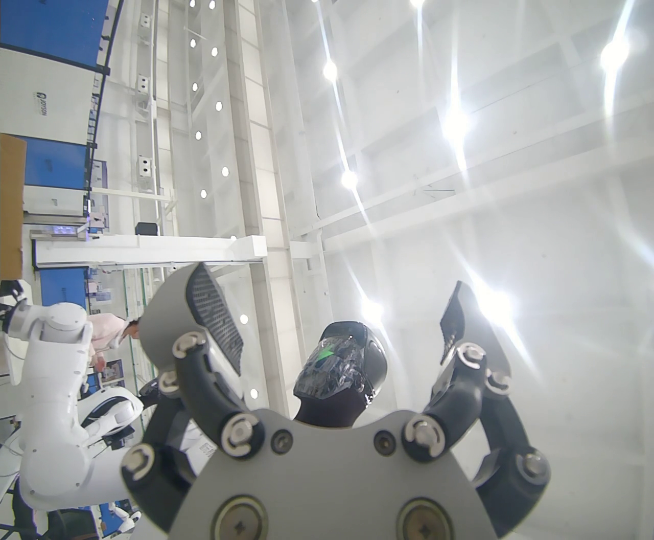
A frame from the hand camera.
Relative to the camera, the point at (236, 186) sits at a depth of 592.0 centimetres.
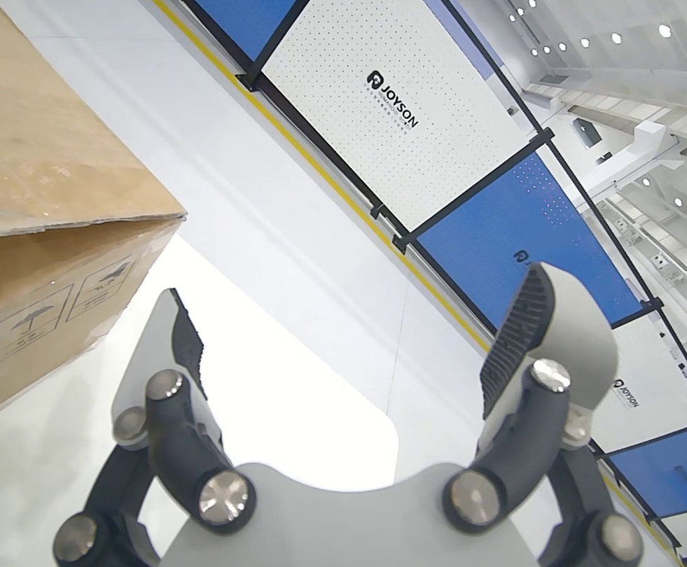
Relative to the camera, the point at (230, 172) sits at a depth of 155.7 centimetres.
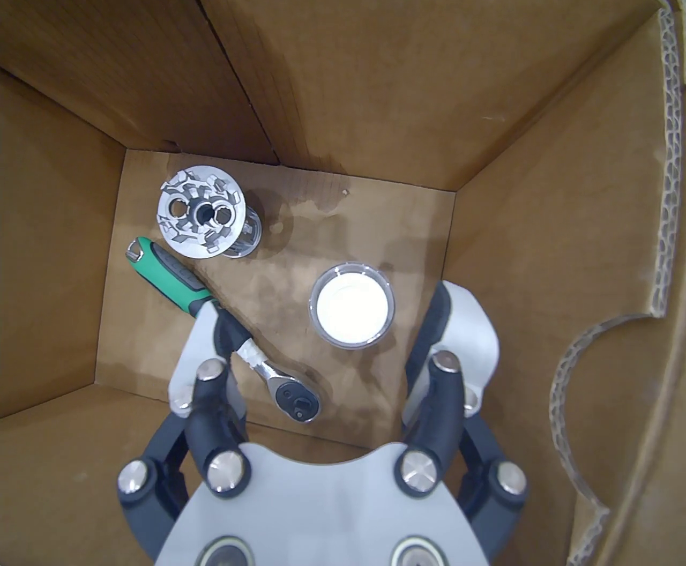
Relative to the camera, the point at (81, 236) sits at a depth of 19.8 centimetres.
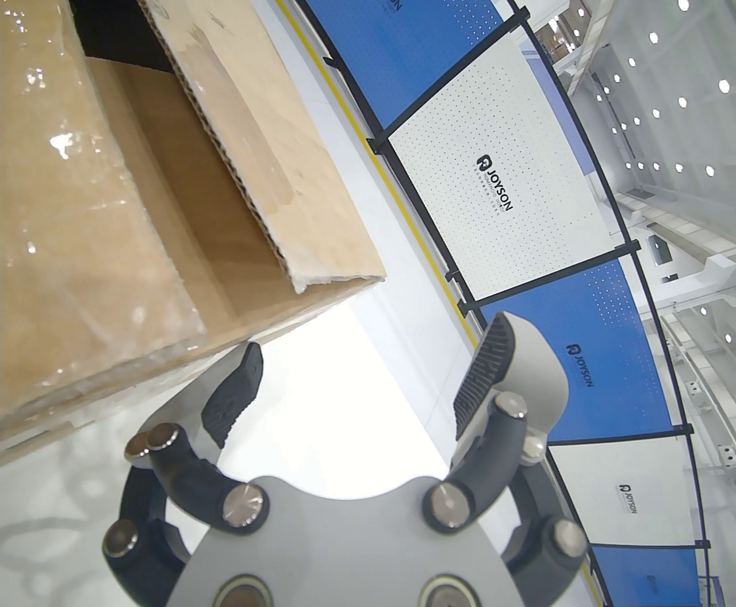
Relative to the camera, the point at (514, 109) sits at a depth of 139.8 centimetres.
